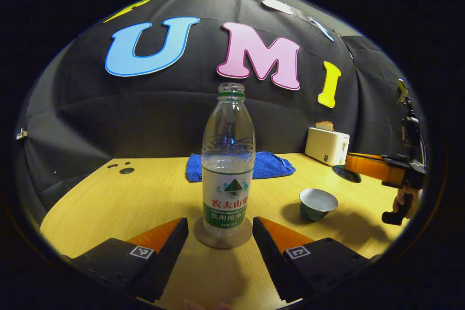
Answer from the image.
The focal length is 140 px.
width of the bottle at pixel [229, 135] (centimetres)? A gripper closing on the bottle at pixel [229, 135] needs an opening of about 5.5 cm.
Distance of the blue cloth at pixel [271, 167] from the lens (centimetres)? From the viewpoint of this photo, the blue cloth at pixel [271, 167] is 42.7 cm away.
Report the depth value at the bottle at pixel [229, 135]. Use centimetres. The estimated depth of the bottle at pixel [229, 135] from the camera is 13.1 cm.
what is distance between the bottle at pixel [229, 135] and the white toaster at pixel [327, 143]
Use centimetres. A straight line from the bottle at pixel [229, 135] to the white toaster at pixel [327, 143] would be 60.1 cm long.
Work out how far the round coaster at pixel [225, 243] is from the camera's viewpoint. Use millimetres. The distance between the lens and the round coaster at pixel [225, 243] is 166 mm.
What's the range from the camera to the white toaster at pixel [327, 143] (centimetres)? Seen from the camera, the white toaster at pixel [327, 143] lies at a depth of 49.4 cm.
